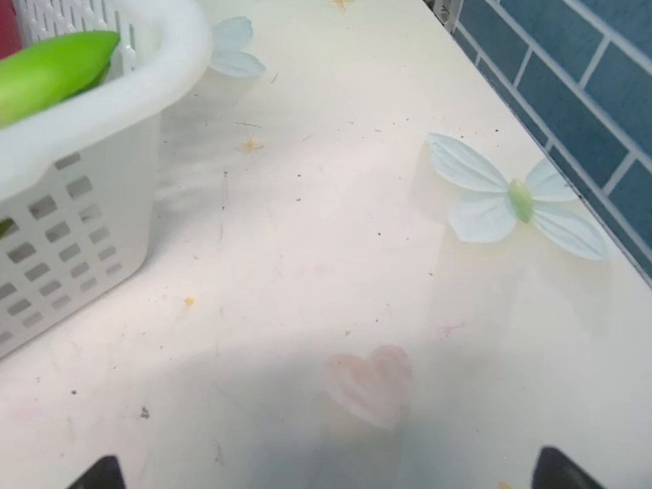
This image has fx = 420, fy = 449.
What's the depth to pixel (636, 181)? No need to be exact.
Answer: Approx. 11 in
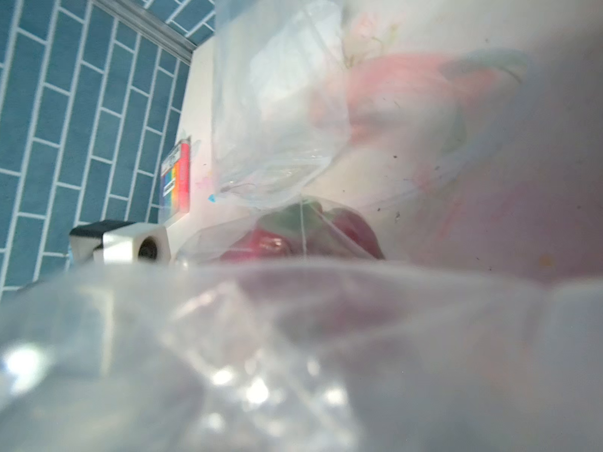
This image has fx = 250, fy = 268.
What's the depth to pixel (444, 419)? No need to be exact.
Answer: Approx. 3 in
